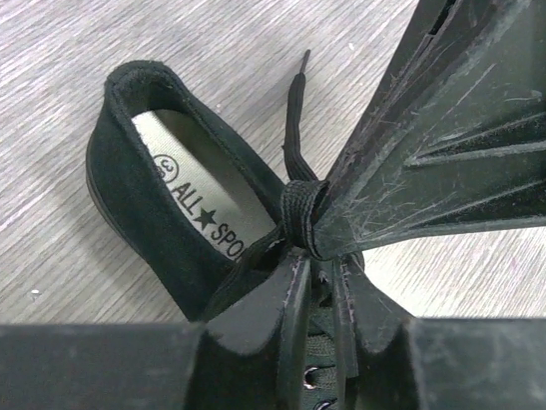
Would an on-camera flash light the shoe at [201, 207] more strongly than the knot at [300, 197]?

no

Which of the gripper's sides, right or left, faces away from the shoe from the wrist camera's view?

right

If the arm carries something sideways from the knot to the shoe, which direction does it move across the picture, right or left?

left

